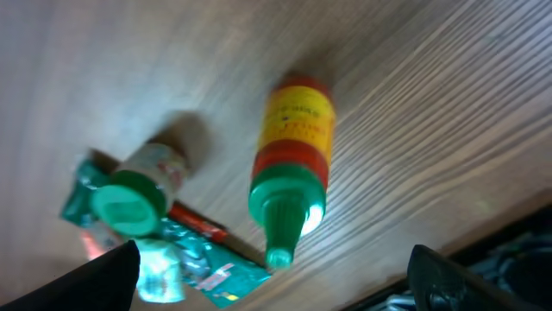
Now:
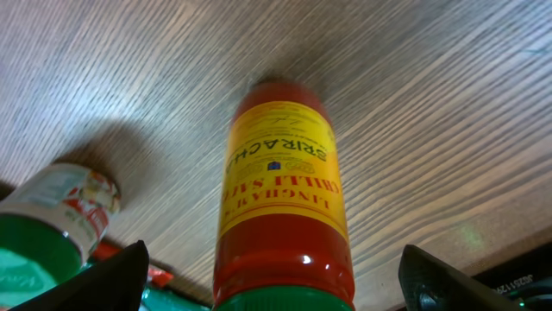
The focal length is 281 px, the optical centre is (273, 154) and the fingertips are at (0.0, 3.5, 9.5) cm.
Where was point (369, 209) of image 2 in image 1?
[377, 174]
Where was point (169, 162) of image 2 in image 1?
[222, 140]
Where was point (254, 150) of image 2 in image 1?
[275, 113]
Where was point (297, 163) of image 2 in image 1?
[298, 116]
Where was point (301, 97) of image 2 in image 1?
[308, 83]
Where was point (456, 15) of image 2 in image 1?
[424, 16]
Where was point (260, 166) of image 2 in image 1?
[277, 120]
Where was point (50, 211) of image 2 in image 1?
[149, 170]
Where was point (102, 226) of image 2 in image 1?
[179, 185]
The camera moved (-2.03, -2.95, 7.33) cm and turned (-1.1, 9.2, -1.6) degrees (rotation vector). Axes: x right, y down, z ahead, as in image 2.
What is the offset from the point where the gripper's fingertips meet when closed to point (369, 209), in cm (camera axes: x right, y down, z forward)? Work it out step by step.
Same point in image 1: (377, 174)
Lens distortion: small
Without the rotation = (377, 174) rotated by (1.1, -9.2, 1.6) degrees = (328, 170)
Shift in x = 328 - 369 = -41 px
Pixels from centre = 328 - 273 = 55 px
Depth = (focal length * move right - pixels from centre * move ahead) / shift = (281 * (-2.03) - 55 * 7.33) / (-41) = (-570.43 - 403.15) / (-41) = -973.58 / (-41) = 23.7 cm
Right of the camera = (x - centre x) * depth / focal length = (369 - 273) * 23.7 / 281 = 8.1 cm
Down from the camera = (y - centre y) * depth / focal length = (209 - 154) * 23.7 / 281 = 4.6 cm
Offset = (right, down, depth) - fingertips = (8.1, 4.6, 23.7) - (0.0, 3.5, 9.5) = (8.1, 1.1, 14.2) cm
Between the fingers? no
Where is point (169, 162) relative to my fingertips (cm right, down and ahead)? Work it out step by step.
Same point in image 1: (222, 140)
Lens distortion: small
Without the rotation = (222, 140) rotated by (1.1, -9.2, 1.6) degrees = (174, 132)
Shift in y = 132 - 162 = -30 px
Pixels from centre = 132 - 154 = -22 px
Depth = (focal length * move down - pixels from centre * move ahead) / shift = (281 * (-2.95) - (-22) * 7.33) / (-30) = (-828.95 - (-161.26)) / (-30) = -667.69 / (-30) = 22.3 cm
Right of the camera = (x - centre x) * depth / focal length = (169 - 273) * 22.3 / 281 = -8.3 cm
Down from the camera = (y - centre y) * depth / focal length = (162 - 154) * 22.3 / 281 = 0.6 cm
Offset = (right, down, depth) - fingertips = (-8.3, 0.6, 22.3) - (0.0, 3.5, 9.5) = (-8.3, -2.9, 12.8) cm
Between the fingers? no
